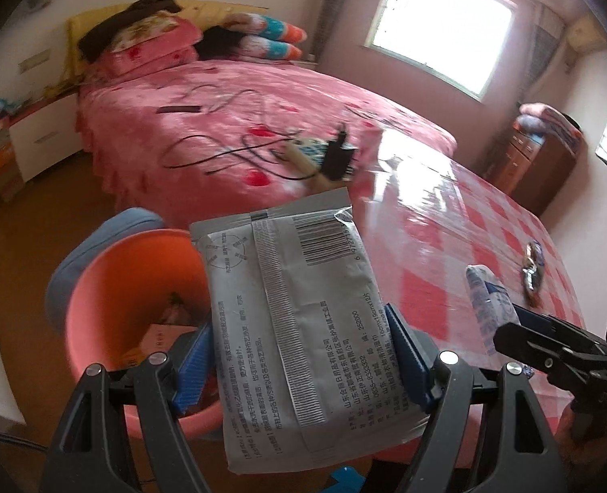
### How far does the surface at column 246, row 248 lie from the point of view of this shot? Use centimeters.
11.7cm.

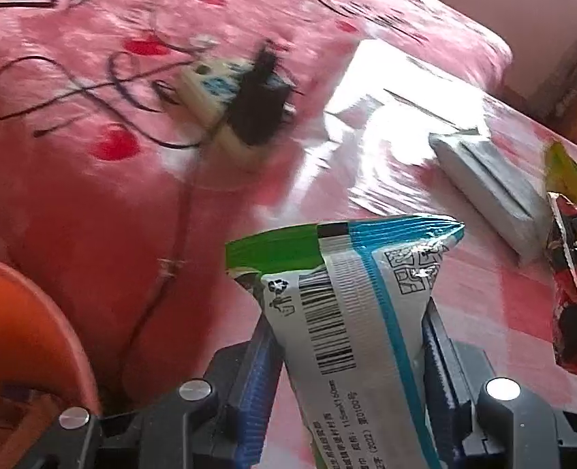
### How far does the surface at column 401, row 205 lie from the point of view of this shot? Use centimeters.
28.4cm.

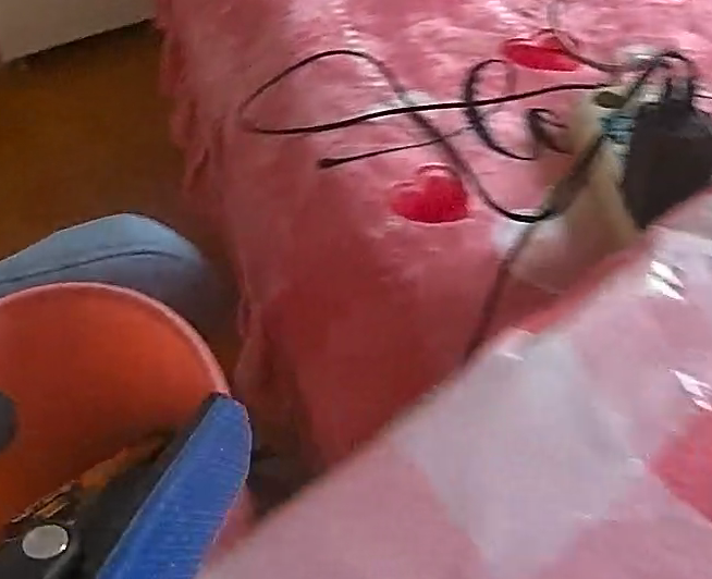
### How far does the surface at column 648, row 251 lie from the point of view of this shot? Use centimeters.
20.9cm.

